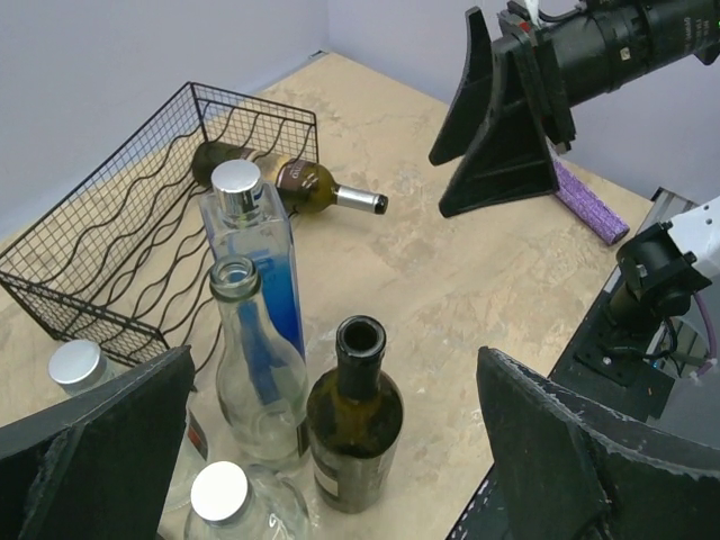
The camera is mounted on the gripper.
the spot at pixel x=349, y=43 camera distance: 104 cm
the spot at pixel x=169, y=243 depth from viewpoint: 69 cm
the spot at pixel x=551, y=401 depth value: 10 cm
